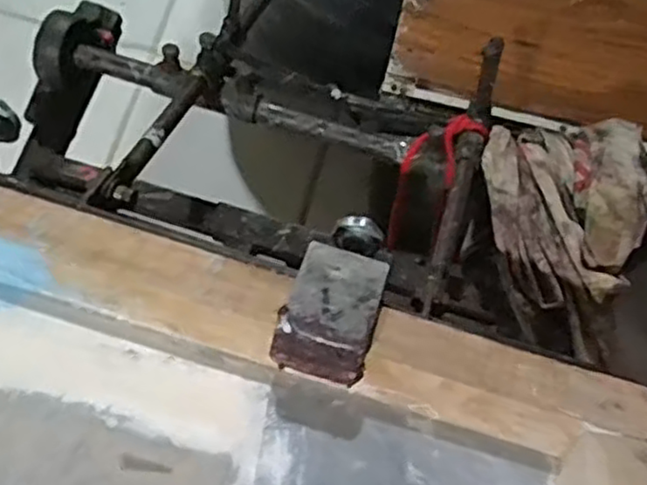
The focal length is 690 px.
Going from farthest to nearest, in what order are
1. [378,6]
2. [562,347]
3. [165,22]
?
1. [165,22]
2. [378,6]
3. [562,347]

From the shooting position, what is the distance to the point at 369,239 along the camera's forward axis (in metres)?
0.47

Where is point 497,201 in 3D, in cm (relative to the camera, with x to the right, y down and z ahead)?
(13.9, -3.3, 54.8)

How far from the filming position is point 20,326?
16.42 inches

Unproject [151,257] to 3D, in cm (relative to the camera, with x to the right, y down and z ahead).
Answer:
(-10.1, 1.0, 42.2)

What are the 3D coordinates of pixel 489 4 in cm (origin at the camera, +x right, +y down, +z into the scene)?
(20.4, -28.9, 85.5)

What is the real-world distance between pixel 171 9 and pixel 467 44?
33.16 inches

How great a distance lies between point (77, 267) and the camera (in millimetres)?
415

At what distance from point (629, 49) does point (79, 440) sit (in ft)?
2.48

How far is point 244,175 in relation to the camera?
1.38m

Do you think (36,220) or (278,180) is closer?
(36,220)

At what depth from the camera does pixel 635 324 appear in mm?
1271

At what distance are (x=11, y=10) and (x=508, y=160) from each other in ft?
4.45

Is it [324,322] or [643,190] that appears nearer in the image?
[324,322]

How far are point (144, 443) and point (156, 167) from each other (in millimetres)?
1060

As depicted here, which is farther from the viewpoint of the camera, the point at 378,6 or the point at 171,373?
the point at 378,6

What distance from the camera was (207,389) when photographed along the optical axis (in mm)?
406

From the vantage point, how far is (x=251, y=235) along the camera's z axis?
0.61m

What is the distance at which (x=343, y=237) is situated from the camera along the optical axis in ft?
1.56

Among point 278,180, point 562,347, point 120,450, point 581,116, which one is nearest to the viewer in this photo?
point 120,450

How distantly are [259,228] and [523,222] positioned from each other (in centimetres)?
22.6

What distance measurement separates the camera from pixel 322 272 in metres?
0.42

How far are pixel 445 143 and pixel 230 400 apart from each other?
0.951 ft
